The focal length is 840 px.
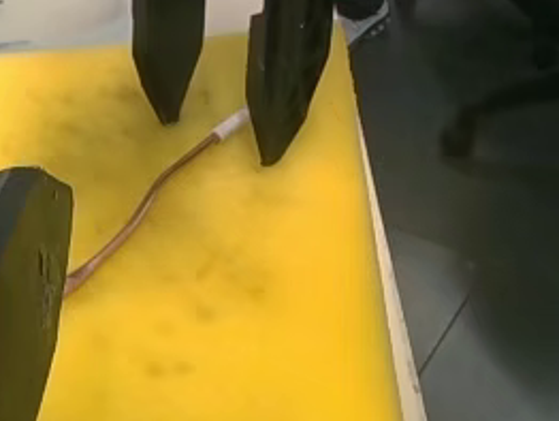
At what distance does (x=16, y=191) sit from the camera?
0.083 metres

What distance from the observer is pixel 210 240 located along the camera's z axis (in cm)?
25.5

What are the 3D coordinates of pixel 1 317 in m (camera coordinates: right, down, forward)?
(-0.024, 0.009, 0.073)

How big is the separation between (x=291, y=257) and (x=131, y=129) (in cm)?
8.8

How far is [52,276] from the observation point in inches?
3.67

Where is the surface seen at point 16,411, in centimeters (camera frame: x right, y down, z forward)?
(-2.4, 1.8, 7.8)

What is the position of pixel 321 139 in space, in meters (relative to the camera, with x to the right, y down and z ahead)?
(0.014, -0.024, 0.286)

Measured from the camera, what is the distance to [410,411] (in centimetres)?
20.9

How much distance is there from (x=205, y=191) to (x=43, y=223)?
0.181 m

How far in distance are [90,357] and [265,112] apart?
89mm

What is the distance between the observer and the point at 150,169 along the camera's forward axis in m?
0.281

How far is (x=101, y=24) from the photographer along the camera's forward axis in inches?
14.82

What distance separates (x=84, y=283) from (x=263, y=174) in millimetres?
68

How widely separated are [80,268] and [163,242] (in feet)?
0.083

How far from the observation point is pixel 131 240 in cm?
25.7

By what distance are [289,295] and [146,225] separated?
5.3 centimetres

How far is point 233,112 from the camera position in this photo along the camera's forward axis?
0.986 ft

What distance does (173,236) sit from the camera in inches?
10.09
